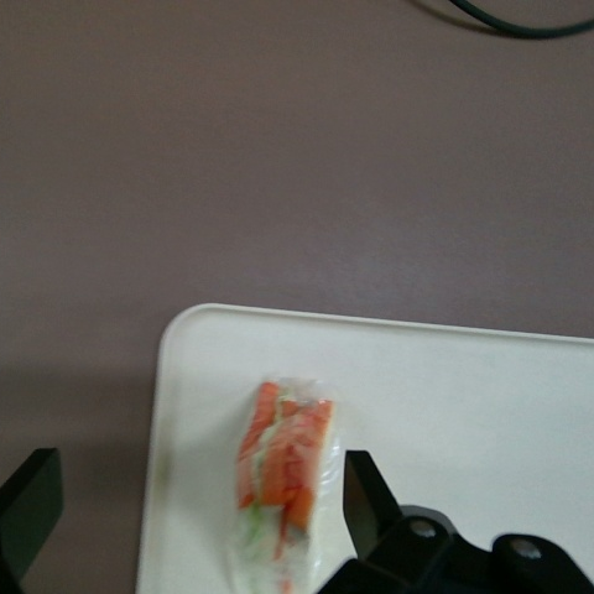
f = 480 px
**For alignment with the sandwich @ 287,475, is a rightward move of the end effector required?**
yes

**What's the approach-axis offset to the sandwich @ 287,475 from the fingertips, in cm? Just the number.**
7.8

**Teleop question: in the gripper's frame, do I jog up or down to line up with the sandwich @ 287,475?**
down

